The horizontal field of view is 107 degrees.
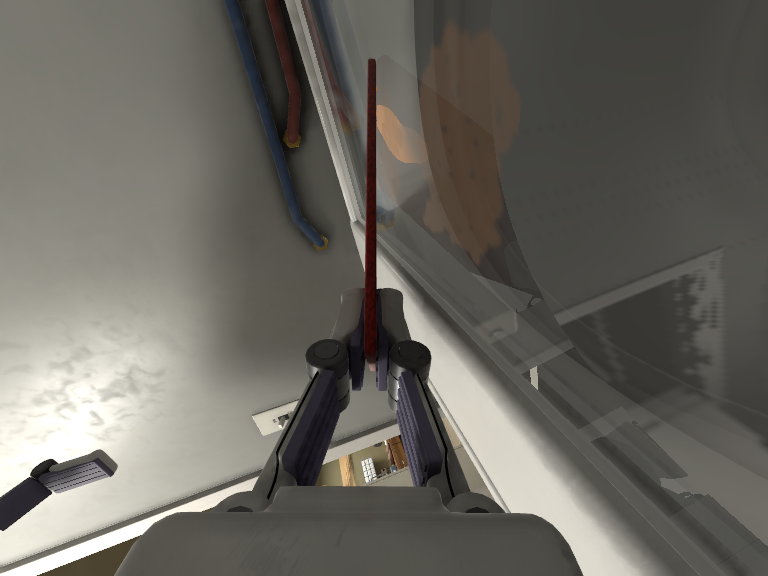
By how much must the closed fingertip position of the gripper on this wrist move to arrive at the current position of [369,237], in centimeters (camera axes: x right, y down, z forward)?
(0.0, -3.7, -2.7)

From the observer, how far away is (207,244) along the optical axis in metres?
0.44

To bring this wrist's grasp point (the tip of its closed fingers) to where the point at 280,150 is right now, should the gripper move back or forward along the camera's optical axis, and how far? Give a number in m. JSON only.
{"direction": "forward", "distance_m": 0.266}

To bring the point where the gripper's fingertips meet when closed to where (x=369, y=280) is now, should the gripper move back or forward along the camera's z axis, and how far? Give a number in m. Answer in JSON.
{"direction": "back", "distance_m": 0.033}

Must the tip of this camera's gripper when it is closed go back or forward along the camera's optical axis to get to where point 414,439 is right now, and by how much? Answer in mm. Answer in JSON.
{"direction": "back", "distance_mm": 54}

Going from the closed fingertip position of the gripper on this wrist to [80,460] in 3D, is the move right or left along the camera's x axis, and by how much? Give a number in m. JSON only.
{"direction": "left", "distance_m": 0.255}

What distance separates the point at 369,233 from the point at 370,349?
0.144 feet

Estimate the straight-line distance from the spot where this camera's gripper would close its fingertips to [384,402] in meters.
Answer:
0.64

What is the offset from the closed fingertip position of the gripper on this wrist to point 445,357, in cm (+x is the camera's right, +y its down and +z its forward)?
(4.5, 2.7, 4.4)

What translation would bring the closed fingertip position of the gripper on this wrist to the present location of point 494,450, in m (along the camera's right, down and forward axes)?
(0.065, 0.069, 0.015)

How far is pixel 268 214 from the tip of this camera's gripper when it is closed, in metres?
0.39

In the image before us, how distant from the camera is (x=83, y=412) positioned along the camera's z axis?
500 mm

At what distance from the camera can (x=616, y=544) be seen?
8.0cm

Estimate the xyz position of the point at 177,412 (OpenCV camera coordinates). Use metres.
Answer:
(-0.405, 0.244, 0.555)

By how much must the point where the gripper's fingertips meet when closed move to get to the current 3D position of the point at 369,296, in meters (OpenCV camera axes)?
(0.001, -0.014, -0.035)

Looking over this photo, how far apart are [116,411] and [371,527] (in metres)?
0.70

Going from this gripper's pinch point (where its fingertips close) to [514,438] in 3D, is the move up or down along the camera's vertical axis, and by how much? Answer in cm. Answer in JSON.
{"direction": "down", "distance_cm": 4.6}

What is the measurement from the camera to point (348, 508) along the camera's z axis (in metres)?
0.05

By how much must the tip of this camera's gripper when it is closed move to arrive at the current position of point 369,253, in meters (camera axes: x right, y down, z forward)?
(0.000, -0.030, -0.029)

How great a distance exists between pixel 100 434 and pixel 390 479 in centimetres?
197.3
